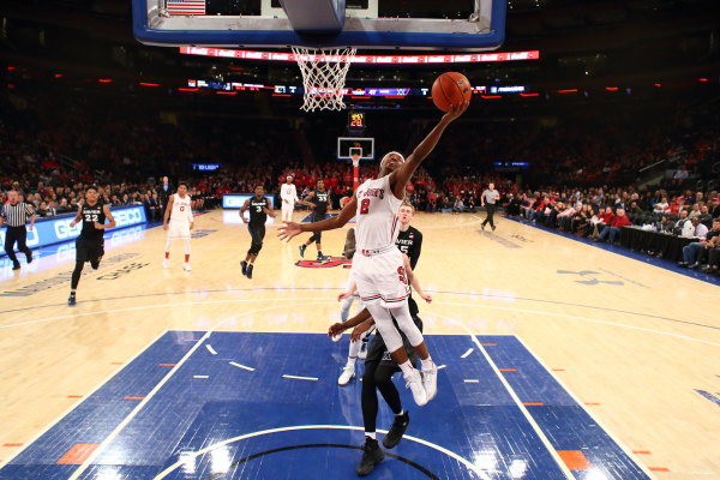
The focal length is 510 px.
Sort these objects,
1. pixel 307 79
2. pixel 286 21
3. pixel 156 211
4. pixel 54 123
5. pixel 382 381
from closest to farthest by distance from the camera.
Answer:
pixel 382 381, pixel 286 21, pixel 307 79, pixel 156 211, pixel 54 123

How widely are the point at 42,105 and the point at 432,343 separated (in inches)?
1228

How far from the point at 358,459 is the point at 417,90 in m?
32.1

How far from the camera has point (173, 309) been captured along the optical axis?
8.31 m

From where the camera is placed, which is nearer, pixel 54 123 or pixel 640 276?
pixel 640 276

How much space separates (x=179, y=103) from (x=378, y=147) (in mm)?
14444

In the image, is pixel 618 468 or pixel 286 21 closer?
pixel 618 468

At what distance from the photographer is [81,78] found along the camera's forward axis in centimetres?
3055

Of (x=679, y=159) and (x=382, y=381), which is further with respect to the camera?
(x=679, y=159)

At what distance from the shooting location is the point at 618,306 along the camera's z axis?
354 inches

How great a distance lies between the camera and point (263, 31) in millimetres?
5543

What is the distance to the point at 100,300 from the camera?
343 inches

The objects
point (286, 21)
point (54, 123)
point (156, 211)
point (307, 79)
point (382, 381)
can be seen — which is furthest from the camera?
point (54, 123)

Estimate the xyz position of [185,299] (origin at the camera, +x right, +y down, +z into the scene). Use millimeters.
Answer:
(-3059, 1041, 8930)

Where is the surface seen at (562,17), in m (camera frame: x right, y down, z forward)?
(11.09, -12.21, 27.95)

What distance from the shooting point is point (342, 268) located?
39.0 ft

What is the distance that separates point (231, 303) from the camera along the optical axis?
877 centimetres

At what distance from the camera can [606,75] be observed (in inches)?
1209

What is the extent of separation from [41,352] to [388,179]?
5.16 metres

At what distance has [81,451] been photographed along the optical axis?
4070mm

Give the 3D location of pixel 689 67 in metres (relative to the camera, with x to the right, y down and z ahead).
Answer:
(17.77, -9.29, 27.50)

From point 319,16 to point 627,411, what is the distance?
16.3 ft

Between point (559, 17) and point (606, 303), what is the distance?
23.7 metres
